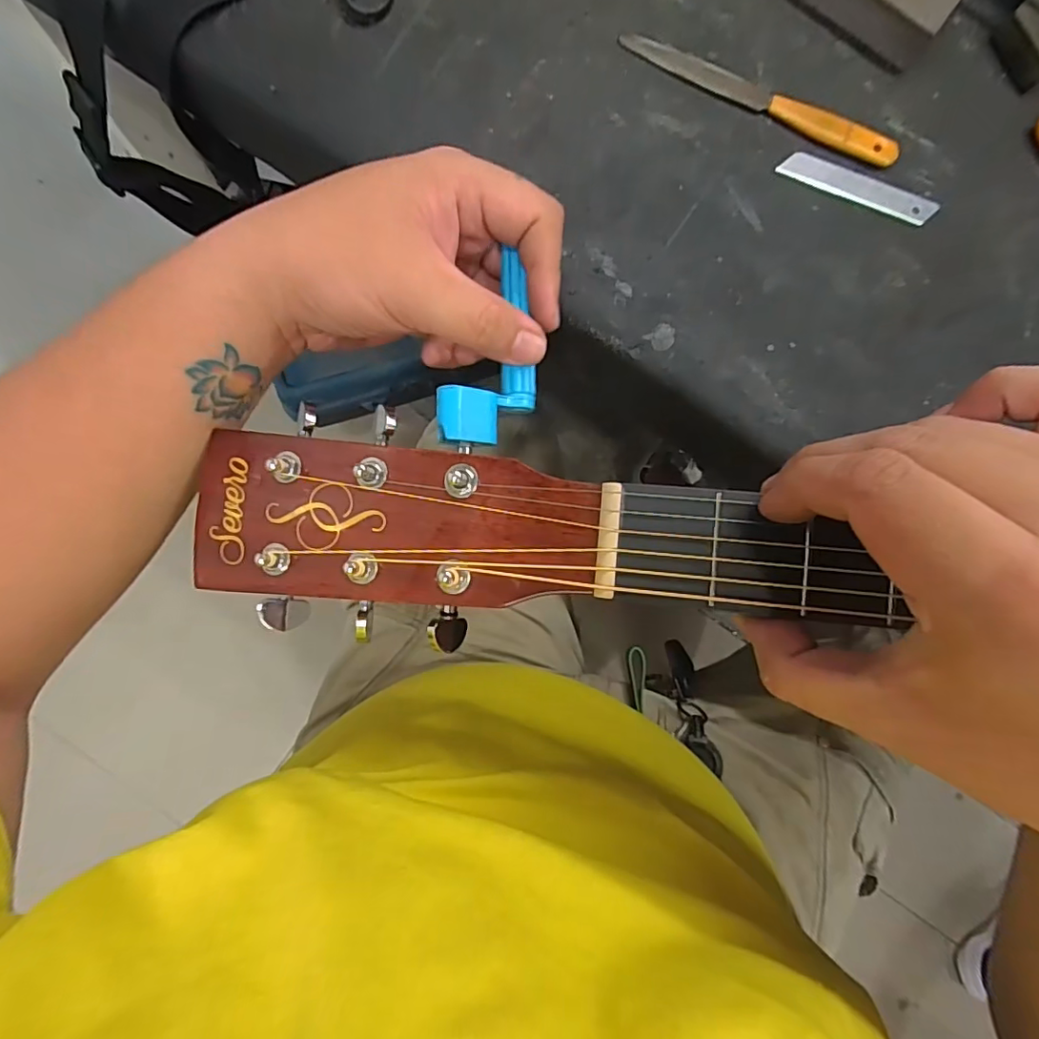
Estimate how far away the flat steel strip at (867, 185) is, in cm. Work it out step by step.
Endpoints: (784, 160), (932, 216)
Physical size ≈ 10.1 cm
Apparent size = sqrt((932 - 784)^2 + (216 - 160)^2) = 158 px
Focal length ≈ 550 px
Distance = focal length * physical size / apparent size = 550 * 10.1 / 158 = 35.2 cm
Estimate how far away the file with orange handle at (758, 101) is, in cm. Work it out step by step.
Endpoints: (618, 41), (898, 159)
Physical size ≈ 19.2 cm
Apparent size = sqrt((898 - 618)^2 + (159 - 41)^2) = 304 px
Distance = focal length * physical size / apparent size = 550 * 19.2 / 304 = 34.7 cm
